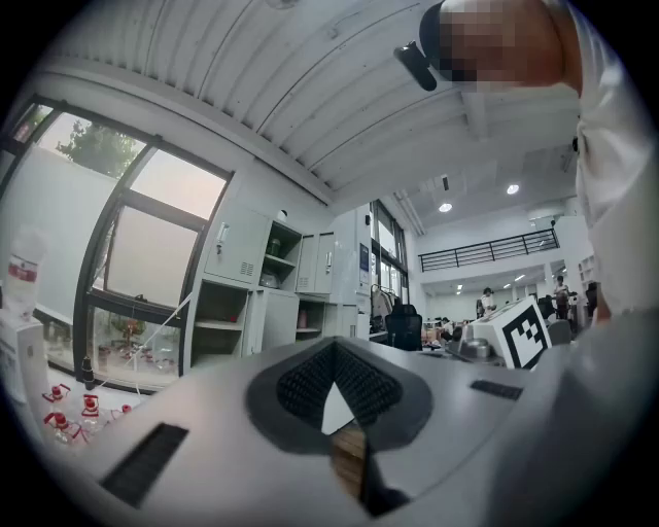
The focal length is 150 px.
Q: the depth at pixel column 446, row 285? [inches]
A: 209.6
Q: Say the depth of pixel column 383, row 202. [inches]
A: 186.6
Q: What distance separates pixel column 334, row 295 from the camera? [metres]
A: 1.325
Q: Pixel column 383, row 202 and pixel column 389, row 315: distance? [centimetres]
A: 394.8
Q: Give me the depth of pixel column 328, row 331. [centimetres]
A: 108.7
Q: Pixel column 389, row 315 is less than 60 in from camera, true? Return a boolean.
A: False
